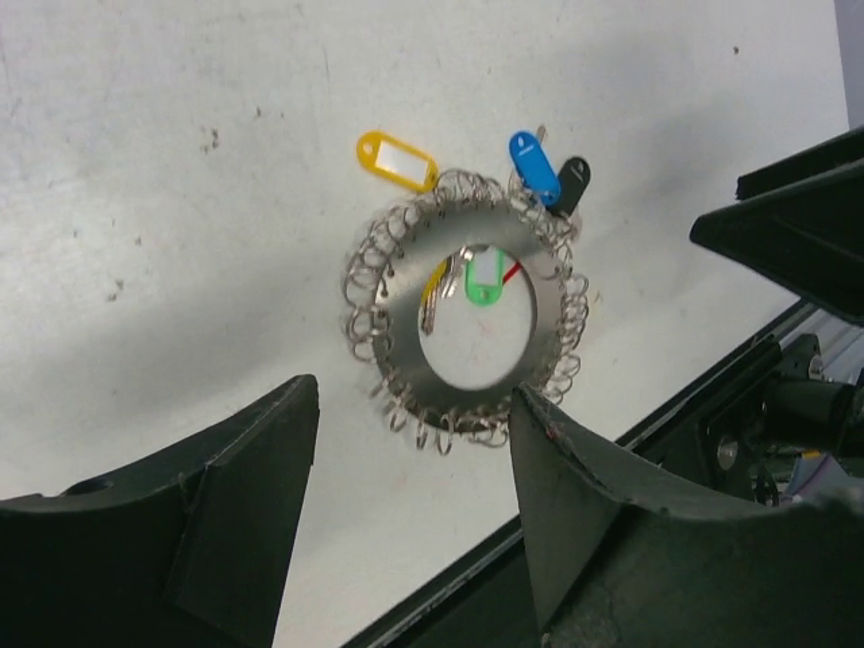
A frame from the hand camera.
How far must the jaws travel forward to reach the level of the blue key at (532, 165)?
~20.7 centimetres
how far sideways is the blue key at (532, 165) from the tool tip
6.6 centimetres right
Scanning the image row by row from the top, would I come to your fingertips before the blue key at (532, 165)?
no
